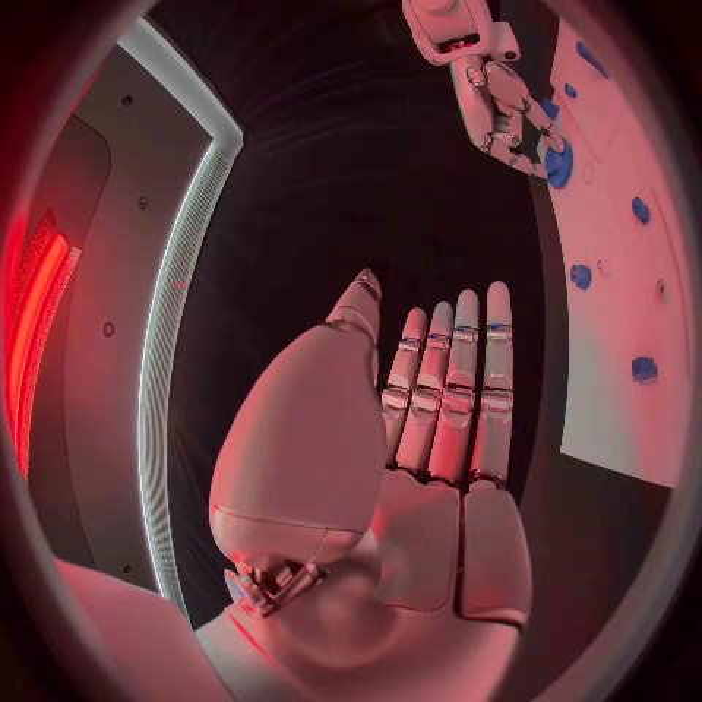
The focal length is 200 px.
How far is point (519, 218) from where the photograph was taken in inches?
20.02

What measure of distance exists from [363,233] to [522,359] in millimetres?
606

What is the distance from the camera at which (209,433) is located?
29.25 inches

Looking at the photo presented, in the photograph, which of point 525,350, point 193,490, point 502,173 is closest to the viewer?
point 525,350

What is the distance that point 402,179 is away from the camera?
65.6 centimetres

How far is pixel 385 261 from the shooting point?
622 mm

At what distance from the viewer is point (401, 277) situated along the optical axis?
0.599 meters

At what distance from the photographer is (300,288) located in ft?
2.288

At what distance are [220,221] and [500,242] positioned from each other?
1.409 metres

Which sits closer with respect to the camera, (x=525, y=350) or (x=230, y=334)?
(x=525, y=350)

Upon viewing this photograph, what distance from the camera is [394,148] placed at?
69.5 centimetres

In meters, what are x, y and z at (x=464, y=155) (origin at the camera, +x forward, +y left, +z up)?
(0.605, -0.463, 0.655)

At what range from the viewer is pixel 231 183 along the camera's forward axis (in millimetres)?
1003

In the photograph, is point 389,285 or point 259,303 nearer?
point 389,285

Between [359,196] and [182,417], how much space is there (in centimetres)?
122.4

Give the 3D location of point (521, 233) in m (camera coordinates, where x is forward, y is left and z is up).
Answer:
(0.502, -0.583, 0.329)

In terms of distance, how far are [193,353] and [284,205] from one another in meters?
0.752

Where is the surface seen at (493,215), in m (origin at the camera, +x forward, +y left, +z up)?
(0.539, -0.491, 0.382)

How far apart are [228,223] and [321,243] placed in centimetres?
67.9

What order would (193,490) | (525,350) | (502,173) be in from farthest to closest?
(193,490) → (502,173) → (525,350)

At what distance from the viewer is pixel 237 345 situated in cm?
75.4

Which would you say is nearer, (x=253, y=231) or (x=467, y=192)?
(x=467, y=192)

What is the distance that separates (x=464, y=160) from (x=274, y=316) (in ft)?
3.036
